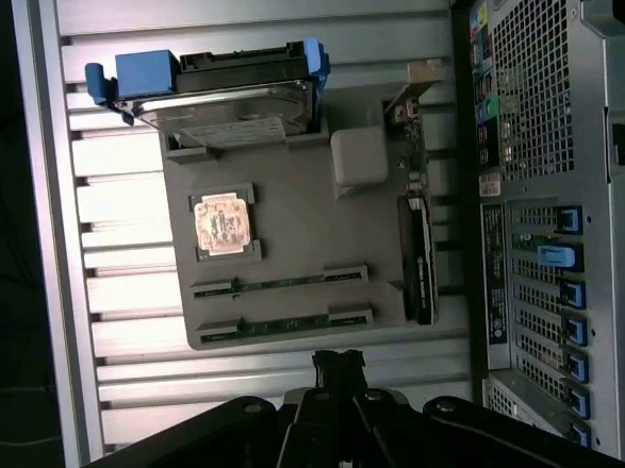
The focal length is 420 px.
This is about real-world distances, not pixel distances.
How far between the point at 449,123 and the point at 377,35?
0.321 feet

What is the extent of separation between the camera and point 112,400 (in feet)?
1.231

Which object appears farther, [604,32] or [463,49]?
[463,49]

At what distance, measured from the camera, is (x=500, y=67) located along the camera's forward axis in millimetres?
292

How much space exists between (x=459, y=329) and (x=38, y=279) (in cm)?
118.6

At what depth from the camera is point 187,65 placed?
20.6 centimetres

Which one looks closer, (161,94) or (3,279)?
(161,94)

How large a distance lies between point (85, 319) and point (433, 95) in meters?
0.362

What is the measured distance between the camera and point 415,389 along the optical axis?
36.9 cm

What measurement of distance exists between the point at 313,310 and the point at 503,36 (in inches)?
9.90

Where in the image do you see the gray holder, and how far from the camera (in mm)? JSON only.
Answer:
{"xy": [298, 205], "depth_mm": 355}

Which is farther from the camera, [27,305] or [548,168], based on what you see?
[27,305]

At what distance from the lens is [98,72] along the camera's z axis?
0.199 meters

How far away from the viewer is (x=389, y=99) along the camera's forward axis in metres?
0.316

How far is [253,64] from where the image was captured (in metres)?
0.206

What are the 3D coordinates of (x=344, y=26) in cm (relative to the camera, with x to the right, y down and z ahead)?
(2.7, -17.7, 35.7)

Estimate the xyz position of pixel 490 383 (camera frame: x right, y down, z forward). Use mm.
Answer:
(152, 128, 353)

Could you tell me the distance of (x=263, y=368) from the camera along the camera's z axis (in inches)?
14.58

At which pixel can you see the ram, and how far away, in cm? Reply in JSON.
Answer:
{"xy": [283, 323], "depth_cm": 35.4}
